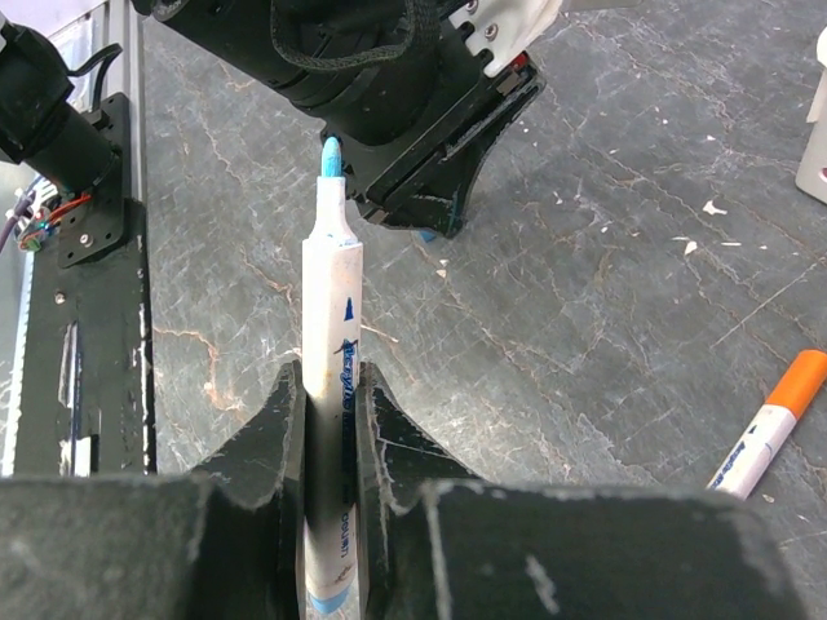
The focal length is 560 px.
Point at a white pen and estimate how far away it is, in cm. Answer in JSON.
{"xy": [330, 248], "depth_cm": 10.9}
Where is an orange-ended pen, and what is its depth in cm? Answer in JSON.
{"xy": [768, 432], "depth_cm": 22.7}
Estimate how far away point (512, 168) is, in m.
0.34
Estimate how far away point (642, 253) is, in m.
0.29
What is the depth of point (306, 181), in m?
0.41
